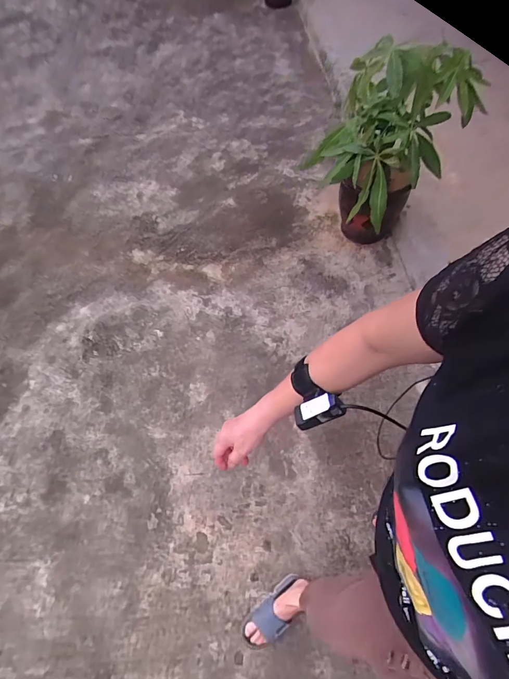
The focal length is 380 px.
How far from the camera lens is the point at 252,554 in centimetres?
131.8

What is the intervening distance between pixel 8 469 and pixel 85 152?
1962 millimetres

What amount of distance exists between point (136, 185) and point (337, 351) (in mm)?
2183

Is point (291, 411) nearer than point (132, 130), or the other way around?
point (291, 411)

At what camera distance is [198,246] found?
206.2 centimetres

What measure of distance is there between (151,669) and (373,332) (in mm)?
1328

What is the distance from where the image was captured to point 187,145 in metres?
2.51

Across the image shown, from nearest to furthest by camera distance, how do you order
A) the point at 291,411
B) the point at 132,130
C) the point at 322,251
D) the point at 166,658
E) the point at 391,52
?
the point at 291,411 → the point at 166,658 → the point at 391,52 → the point at 322,251 → the point at 132,130

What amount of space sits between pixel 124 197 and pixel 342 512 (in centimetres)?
205.0

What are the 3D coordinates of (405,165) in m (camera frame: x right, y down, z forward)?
(0.614, -0.710, 1.563)

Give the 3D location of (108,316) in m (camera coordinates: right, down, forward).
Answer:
(-0.695, -0.110, 1.826)

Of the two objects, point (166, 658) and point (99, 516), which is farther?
point (99, 516)

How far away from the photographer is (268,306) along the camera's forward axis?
5.976 ft

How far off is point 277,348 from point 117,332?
745mm

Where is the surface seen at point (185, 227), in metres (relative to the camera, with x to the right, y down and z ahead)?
(-0.386, -0.628, 2.146)

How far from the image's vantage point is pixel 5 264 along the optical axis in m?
2.03

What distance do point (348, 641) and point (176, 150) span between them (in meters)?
2.59

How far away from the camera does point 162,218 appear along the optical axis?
216.8 centimetres

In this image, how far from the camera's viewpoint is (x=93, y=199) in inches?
90.93

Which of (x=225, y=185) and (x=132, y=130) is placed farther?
(x=132, y=130)

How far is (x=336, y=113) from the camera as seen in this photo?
98.46 inches

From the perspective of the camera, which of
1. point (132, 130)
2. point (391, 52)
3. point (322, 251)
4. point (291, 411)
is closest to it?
point (291, 411)

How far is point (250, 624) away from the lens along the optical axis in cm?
116.4
